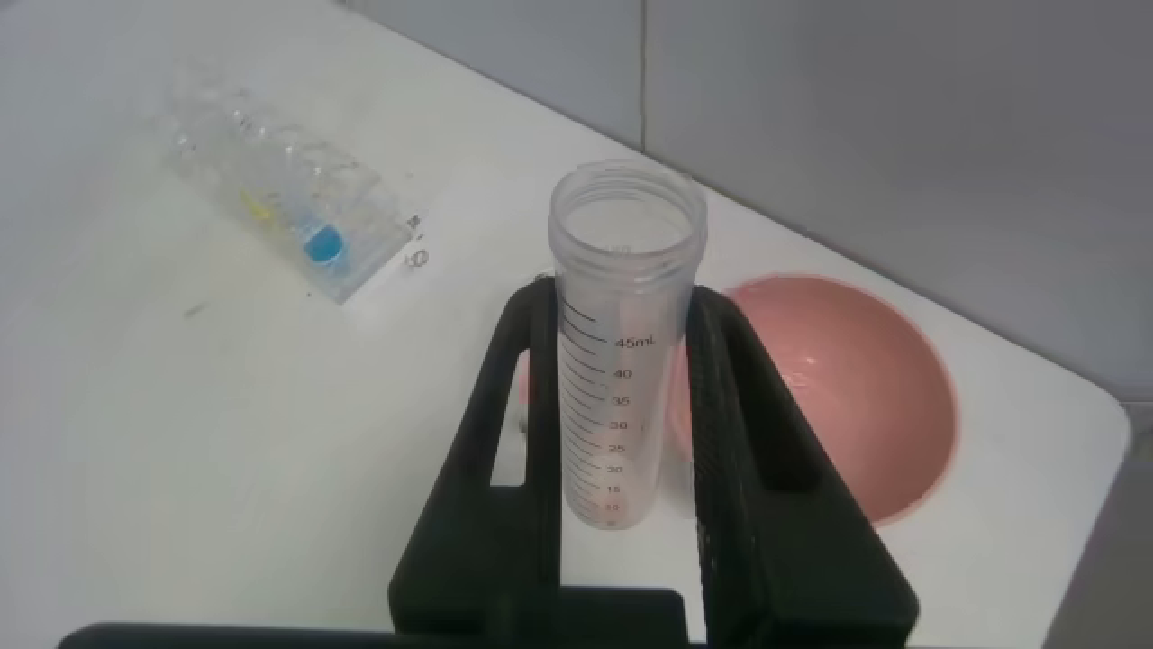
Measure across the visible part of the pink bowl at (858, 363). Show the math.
Actual span ~ 13.3 cm
Edges: (802, 276), (933, 487)
Span in pixels = sqrt((933 - 802)**2 + (487 - 276)**2) = 248 px
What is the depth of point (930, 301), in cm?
41.5
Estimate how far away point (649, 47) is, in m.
0.412
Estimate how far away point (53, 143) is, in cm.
59.0
